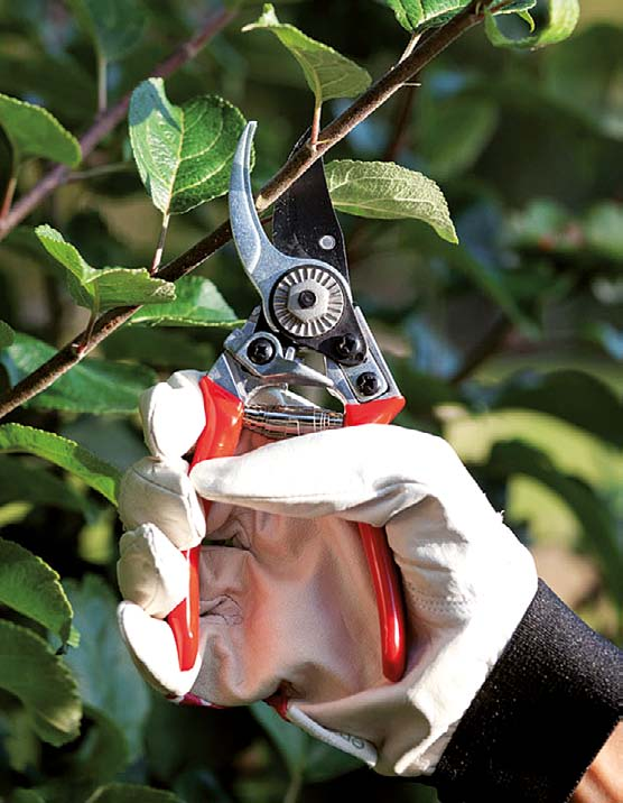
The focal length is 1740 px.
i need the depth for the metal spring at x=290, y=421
About 60.1 centimetres.
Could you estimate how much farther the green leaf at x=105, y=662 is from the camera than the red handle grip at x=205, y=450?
About 19.8 centimetres.
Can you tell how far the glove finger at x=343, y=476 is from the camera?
About 58.2 centimetres.
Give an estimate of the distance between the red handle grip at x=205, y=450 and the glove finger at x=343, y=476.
About 4.7 centimetres.
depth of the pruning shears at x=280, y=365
About 59.5 centimetres.
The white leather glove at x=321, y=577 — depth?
About 64.2 centimetres.
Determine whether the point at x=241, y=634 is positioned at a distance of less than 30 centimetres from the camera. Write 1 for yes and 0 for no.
0
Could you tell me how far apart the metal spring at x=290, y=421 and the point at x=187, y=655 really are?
About 8.8 centimetres.
